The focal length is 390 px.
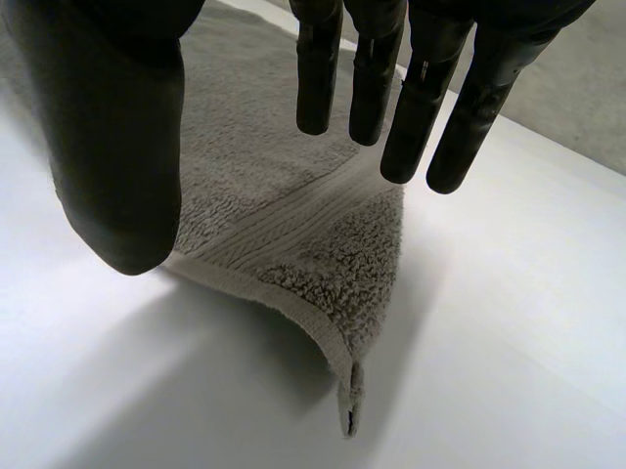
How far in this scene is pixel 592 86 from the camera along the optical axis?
55.4cm

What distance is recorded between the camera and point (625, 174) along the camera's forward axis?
573mm

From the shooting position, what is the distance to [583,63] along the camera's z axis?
549 mm

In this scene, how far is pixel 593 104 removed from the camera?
0.561m

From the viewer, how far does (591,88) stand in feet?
1.822

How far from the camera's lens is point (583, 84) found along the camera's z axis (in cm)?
55.8

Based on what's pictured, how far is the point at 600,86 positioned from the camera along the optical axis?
0.549 m

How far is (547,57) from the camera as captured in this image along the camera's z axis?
56.7 centimetres

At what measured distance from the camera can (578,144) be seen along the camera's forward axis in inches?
23.18
